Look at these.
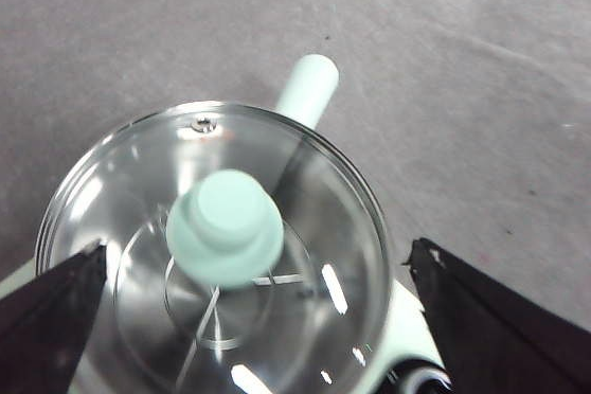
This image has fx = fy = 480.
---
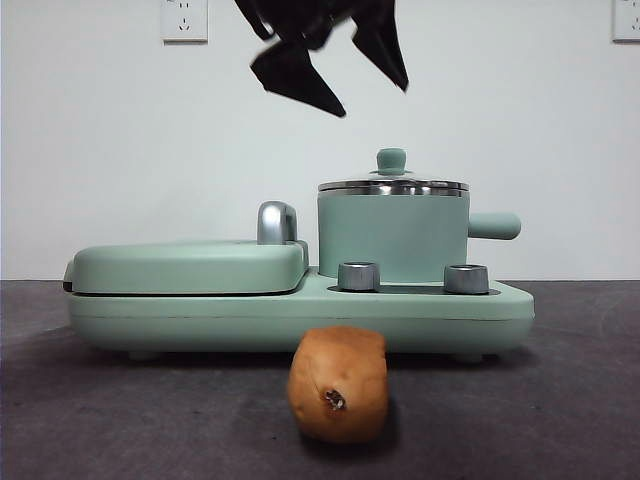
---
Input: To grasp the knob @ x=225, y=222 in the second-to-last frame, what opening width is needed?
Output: About 1.9 inches.
